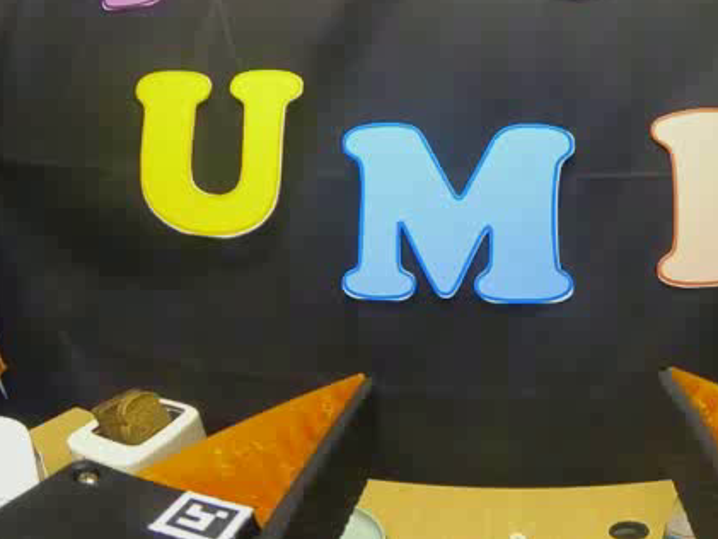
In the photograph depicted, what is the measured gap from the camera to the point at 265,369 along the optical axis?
901 mm

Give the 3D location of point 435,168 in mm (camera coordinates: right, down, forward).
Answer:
(112, -168, 782)

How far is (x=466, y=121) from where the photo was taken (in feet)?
2.50

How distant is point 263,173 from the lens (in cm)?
84.4

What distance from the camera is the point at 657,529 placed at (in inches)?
22.72

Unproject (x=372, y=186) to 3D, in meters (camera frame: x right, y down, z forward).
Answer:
(0.020, -0.139, 0.810)

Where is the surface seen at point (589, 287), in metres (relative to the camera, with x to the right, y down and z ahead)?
(0.328, 0.038, 0.744)

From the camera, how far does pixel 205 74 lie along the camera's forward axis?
85.4cm

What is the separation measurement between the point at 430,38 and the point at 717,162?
1.619ft

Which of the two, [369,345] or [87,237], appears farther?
[87,237]

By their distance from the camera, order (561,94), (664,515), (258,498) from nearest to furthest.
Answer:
1. (258,498)
2. (664,515)
3. (561,94)

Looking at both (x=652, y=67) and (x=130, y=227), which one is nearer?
(x=652, y=67)

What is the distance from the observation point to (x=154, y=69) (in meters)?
0.88

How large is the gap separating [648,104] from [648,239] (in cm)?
23.2

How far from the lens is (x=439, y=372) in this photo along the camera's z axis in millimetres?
821

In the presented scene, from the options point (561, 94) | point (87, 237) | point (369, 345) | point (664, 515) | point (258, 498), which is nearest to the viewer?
point (258, 498)

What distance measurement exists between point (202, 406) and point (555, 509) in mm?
611

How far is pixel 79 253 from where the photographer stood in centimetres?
96.1

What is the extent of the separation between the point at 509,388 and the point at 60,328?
853mm

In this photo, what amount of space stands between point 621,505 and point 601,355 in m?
0.27

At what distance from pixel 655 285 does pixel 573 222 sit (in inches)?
6.51

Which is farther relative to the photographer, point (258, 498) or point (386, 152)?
point (386, 152)

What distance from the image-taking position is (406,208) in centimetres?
80.2
